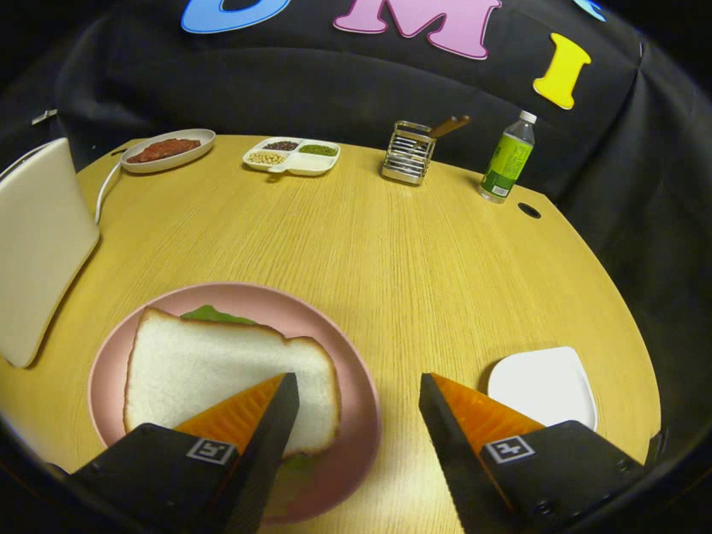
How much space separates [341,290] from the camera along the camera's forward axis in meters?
0.26

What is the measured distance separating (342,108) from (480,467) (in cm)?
67.4

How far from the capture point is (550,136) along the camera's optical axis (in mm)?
542

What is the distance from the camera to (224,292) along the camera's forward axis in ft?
0.63

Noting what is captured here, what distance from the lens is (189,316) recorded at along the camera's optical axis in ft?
0.57

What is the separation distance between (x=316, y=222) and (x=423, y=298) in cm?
16.0

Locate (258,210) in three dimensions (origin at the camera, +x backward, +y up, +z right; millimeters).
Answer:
(-327, 80, -121)

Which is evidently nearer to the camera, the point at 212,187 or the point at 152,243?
the point at 152,243

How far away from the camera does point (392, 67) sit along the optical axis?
44.6 centimetres

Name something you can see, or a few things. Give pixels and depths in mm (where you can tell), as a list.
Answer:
- toaster [20, 249]
- divided white dish [292, 156]: 435 mm
- metal wire holder [409, 154]
- green-labelled bottle [508, 158]: 409 mm
- oval dish [166, 150]: 400 mm
- white tray [544, 384]: 199 mm

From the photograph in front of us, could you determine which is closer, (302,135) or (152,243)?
(152,243)

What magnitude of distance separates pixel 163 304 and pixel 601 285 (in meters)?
0.60

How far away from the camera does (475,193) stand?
491 millimetres

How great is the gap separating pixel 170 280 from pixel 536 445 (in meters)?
0.29

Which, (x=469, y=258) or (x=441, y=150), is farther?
(x=441, y=150)

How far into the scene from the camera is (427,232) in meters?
0.35

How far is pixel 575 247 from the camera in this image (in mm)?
430

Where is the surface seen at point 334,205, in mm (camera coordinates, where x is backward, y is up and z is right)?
(-363, 94, -29)
